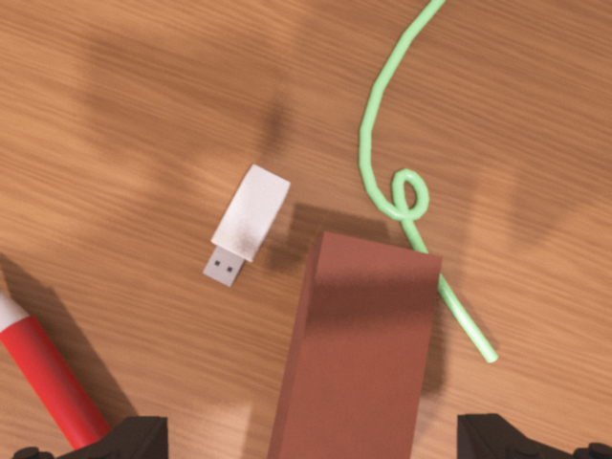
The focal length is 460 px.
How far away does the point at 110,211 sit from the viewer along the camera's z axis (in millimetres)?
182

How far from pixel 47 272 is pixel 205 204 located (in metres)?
0.065

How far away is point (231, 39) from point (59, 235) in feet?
0.346

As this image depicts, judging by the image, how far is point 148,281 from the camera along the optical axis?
7.07 inches

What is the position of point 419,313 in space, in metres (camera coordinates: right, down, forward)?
(0.033, 0.024, 0.135)

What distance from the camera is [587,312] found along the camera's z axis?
7.54 inches

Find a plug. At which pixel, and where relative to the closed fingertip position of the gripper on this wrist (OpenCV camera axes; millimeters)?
[246,224], offset (-25, -59, 60)

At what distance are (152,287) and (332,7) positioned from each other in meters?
0.140

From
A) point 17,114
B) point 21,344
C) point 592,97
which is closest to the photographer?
point 21,344

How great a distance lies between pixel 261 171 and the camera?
0.181m

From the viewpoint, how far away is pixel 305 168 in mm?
190

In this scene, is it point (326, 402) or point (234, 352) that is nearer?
point (326, 402)

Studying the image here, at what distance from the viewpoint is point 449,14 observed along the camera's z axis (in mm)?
204

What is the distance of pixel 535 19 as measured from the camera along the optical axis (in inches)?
8.16

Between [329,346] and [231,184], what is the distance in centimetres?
8.4

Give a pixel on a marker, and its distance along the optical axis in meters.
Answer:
[50, 376], 0.161 meters

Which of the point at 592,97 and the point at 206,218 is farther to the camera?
the point at 592,97

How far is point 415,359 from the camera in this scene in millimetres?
133

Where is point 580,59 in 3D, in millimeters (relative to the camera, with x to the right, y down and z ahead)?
(122, -76, 206)

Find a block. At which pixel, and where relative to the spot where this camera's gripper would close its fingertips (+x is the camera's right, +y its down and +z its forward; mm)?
[356, 352], offset (13, -22, 14)
